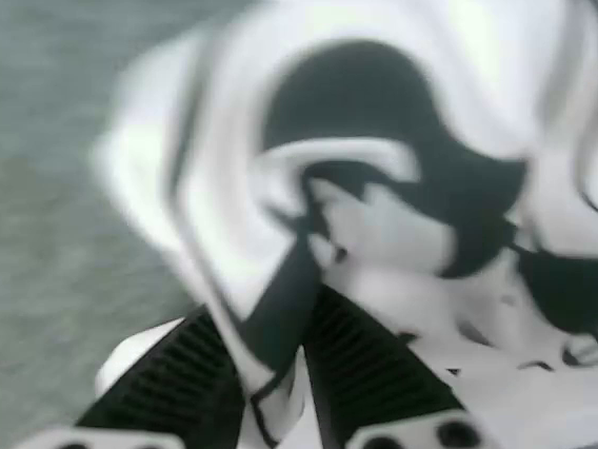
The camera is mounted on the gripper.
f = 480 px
distance camera to the spot at pixel <377, 434>:
7.4 cm
distance camera to the spot at pixel <100, 210>:
13.4 cm
distance camera to the spot at pixel <131, 392>:
8.8 cm
